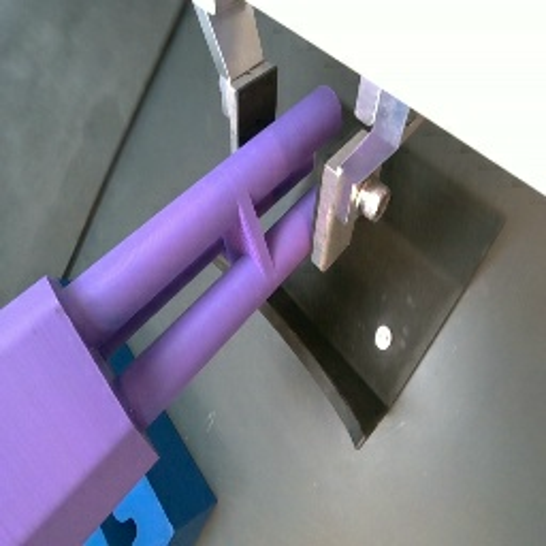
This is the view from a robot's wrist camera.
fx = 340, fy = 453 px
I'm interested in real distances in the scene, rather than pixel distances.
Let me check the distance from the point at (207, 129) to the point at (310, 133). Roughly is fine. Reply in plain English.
distance from the point at (207, 129) to the point at (310, 133) is roughly 8 in

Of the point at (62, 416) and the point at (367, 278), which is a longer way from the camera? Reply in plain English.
When the point at (62, 416) and the point at (367, 278) are compared by camera distance, the farther is the point at (367, 278).

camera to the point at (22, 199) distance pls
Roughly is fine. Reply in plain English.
The scene depth at the point at (22, 199) is 14 in.

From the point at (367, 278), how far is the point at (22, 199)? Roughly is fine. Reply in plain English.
The vector from the point at (367, 278) to the point at (22, 199) has a length of 14 in.

